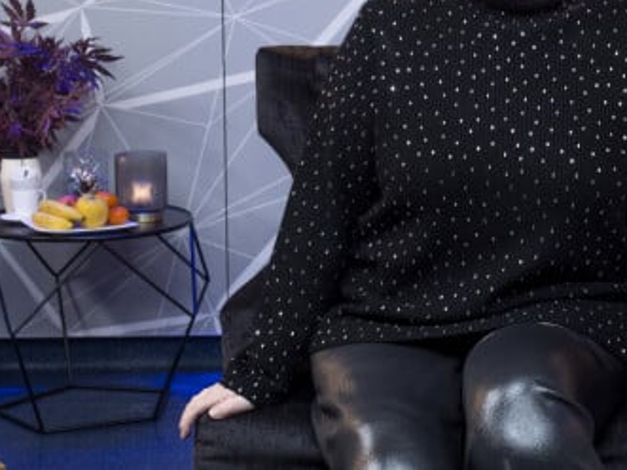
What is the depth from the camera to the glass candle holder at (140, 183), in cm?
356.6
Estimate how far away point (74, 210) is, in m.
3.449
